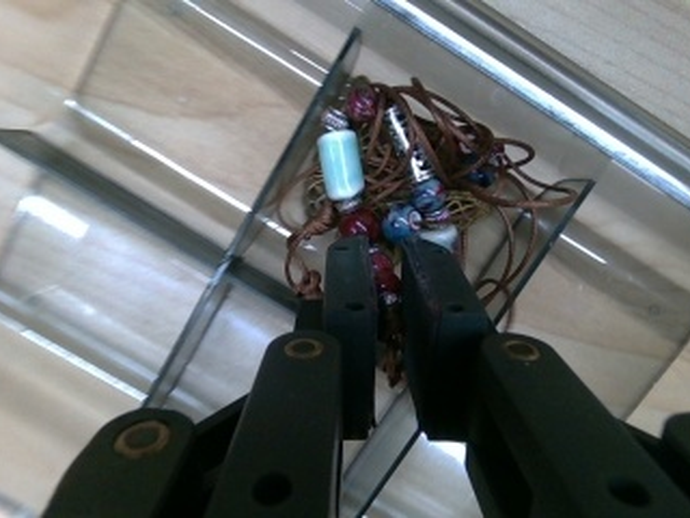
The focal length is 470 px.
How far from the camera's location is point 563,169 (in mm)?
122

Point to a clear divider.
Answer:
(268, 216)

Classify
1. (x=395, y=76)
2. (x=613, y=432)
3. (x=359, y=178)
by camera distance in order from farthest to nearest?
(x=395, y=76), (x=359, y=178), (x=613, y=432)

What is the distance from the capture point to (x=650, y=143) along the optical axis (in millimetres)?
120

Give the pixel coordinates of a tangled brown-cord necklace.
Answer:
[397, 184]

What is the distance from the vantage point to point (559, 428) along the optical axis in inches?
2.18

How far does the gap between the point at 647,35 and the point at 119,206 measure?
144mm

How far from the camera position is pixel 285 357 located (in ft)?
0.23

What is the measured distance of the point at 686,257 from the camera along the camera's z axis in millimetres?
126

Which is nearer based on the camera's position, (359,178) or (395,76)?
(359,178)

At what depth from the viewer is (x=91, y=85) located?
0.12 metres

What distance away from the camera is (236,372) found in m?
0.14

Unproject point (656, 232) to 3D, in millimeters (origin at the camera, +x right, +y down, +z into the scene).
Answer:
(84, -7, 125)

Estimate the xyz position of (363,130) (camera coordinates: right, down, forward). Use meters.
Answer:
(0.004, -0.028, 0.103)

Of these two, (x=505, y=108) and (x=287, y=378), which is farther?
(x=505, y=108)

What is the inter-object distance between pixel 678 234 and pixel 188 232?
0.436ft

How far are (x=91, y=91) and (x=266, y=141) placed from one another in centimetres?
4.8

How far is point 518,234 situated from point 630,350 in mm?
48

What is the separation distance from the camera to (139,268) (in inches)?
5.21
